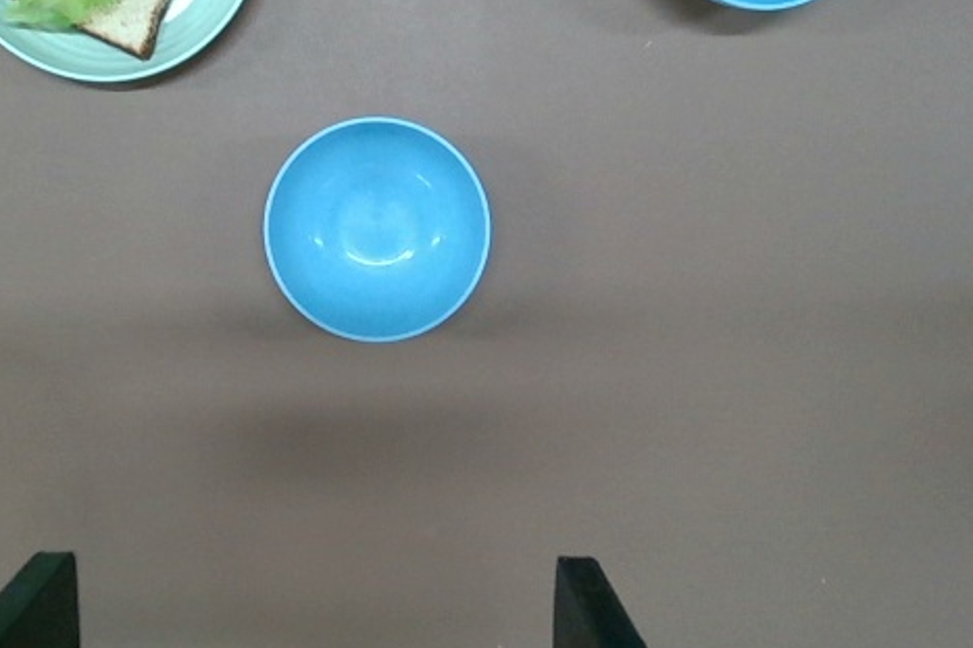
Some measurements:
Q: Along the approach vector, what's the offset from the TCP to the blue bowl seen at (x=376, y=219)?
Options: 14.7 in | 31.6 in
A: 14.7 in
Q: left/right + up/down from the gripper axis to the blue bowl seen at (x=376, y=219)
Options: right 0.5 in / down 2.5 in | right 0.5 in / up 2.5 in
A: right 0.5 in / up 2.5 in
